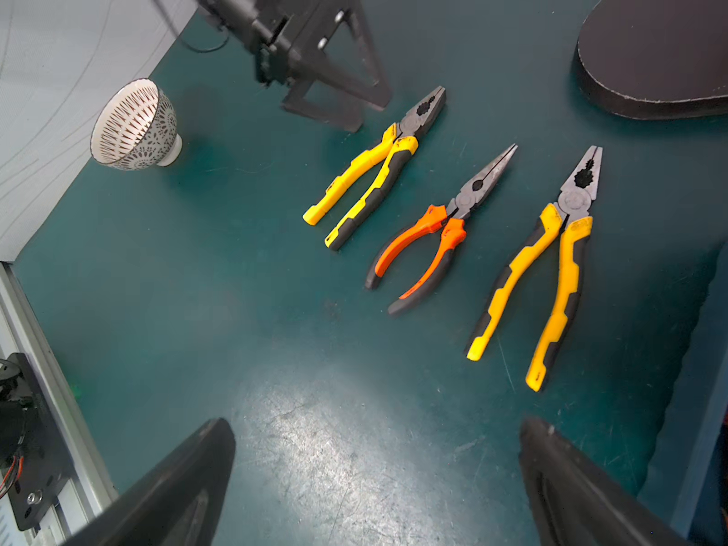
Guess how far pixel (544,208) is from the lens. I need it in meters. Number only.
0.247
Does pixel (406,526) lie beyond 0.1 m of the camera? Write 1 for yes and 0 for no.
1
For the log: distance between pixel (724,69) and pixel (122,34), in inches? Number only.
29.1
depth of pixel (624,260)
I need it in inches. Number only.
8.6
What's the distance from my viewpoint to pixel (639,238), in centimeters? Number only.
21.9
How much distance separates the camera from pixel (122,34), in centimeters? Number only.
48.7
